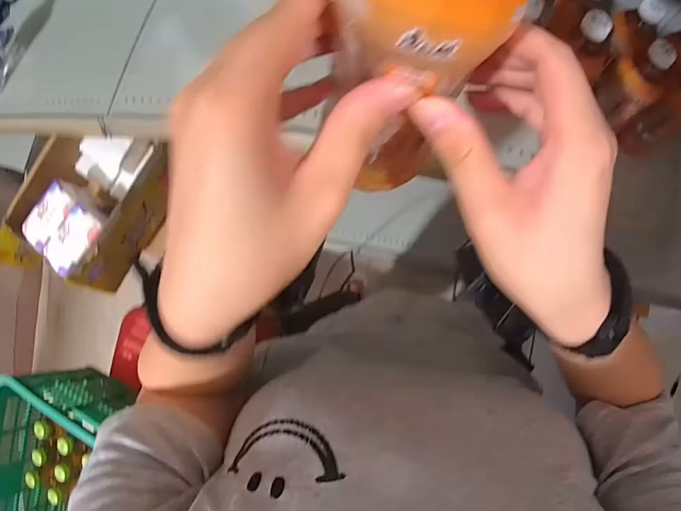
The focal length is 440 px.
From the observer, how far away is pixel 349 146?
14.4 centimetres

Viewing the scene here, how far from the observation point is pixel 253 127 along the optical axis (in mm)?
122

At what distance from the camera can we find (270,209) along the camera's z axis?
5.28 inches

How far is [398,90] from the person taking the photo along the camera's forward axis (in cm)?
14.1

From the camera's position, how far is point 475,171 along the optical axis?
153 mm

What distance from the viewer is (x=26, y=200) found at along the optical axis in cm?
72.2

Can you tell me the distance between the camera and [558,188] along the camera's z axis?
0.452ft
